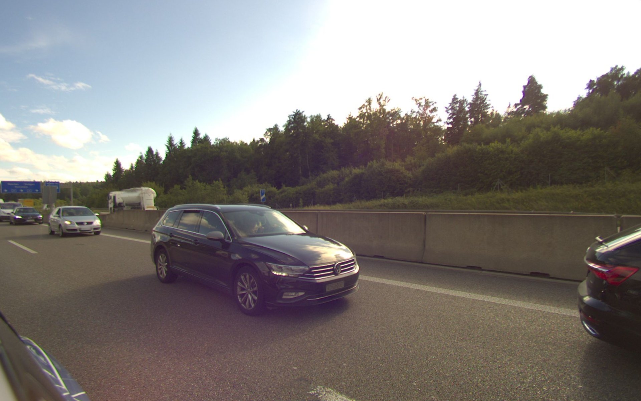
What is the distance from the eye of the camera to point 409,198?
1315 inches

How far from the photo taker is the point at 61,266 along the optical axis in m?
8.27

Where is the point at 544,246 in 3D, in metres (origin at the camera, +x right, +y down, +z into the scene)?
(4.41, 0.88, 6.43)

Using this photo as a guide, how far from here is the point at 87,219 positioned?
16632 millimetres

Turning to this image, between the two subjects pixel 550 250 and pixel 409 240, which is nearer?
pixel 550 250

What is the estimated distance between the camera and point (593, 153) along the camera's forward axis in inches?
1154

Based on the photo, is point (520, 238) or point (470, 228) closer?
point (520, 238)

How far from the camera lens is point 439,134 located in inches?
2617

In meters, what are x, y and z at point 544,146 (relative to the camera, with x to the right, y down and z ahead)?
(21.60, -4.86, 31.41)

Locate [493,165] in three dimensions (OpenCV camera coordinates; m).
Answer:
(17.38, -3.22, 32.46)

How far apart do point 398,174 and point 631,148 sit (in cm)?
2084

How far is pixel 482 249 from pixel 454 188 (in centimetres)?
3059

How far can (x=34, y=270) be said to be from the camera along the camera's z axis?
7.91m

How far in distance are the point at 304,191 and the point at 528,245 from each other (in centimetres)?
4611

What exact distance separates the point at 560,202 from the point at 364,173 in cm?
2433

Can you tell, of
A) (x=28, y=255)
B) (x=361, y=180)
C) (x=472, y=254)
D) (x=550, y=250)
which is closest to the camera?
(x=550, y=250)

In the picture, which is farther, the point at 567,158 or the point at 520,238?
the point at 567,158

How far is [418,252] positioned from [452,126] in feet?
187

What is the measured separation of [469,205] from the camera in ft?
90.7

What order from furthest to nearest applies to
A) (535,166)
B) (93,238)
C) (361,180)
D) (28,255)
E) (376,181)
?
(361,180) > (376,181) > (535,166) > (93,238) > (28,255)

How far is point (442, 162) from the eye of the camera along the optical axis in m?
36.4

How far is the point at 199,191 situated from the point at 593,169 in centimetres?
5440

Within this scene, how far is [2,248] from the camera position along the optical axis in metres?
12.2
